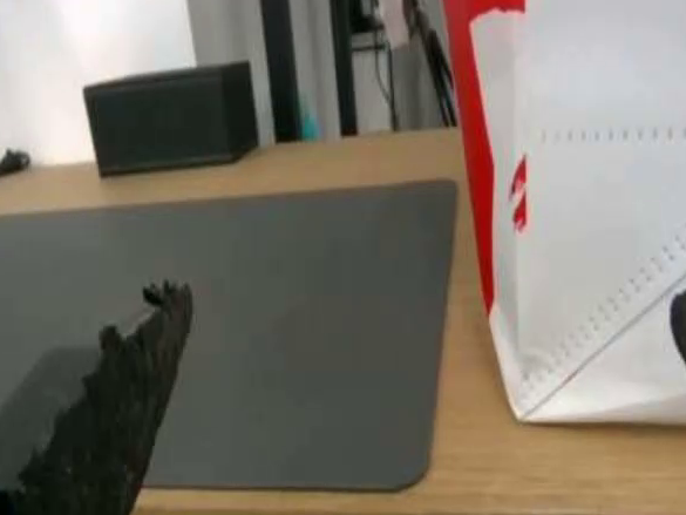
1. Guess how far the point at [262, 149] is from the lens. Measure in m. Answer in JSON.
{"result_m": 0.864}
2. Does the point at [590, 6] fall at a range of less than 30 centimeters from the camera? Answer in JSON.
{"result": true}
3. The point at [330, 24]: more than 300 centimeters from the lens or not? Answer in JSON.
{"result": false}
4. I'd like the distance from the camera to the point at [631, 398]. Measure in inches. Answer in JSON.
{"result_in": 8.6}
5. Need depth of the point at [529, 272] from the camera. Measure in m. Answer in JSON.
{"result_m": 0.233}
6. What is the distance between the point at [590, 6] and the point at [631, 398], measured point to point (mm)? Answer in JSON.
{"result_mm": 115}
